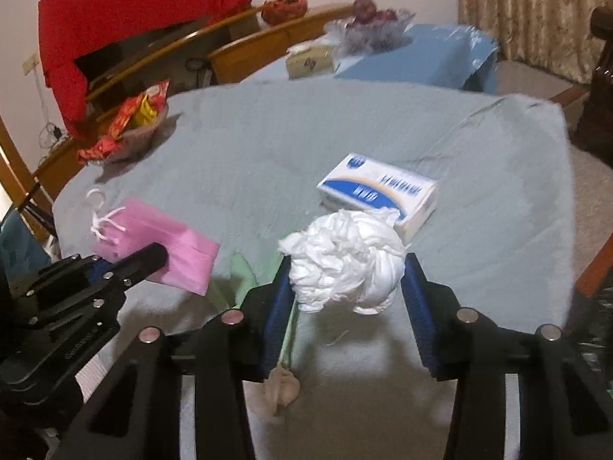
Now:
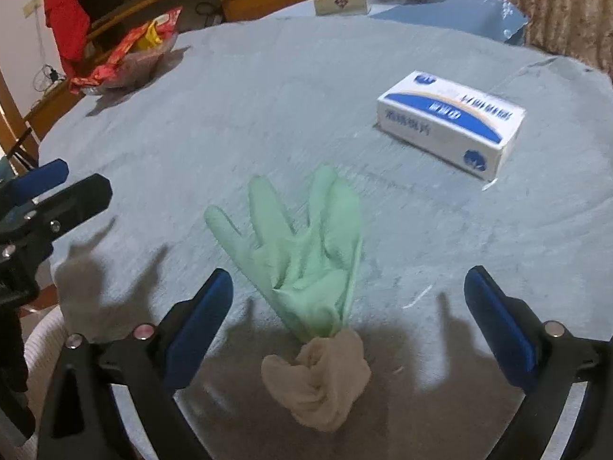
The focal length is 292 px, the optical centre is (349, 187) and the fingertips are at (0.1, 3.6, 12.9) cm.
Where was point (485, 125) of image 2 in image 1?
[394, 204]
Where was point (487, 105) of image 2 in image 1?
[401, 183]
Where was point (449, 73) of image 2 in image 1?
[393, 138]
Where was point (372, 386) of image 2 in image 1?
[302, 395]
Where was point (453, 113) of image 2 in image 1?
[371, 195]
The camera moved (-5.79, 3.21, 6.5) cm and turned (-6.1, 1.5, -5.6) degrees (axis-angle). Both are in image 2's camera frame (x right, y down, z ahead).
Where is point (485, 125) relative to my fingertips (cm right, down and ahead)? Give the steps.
Match in image 1: (394, 204)
Lens distortion: too large to triangulate
Depth by eye ≈ 17.5 cm
Right of the camera ≈ 9.0 cm
Down from the camera ≈ -4.1 cm
From the fingertips = (right, down, depth) - fingertips = (9.0, -4.1, 17.5) - (0.1, 3.6, 12.9) = (8.9, -7.7, 4.6) cm
Is that point where the fingertips would close? no
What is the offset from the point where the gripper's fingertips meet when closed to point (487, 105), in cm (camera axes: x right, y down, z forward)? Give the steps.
Match in image 1: (401, 183)
Lens distortion: too large to triangulate
Depth by eye ≈ 18.8 cm
Right of the camera ≈ 10.0 cm
Down from the camera ≈ -5.9 cm
From the fingertips = (right, down, depth) - fingertips = (10.0, -5.9, 18.8) - (0.1, 3.6, 12.9) = (9.9, -9.5, 5.9) cm
Is that point where the fingertips would close? no
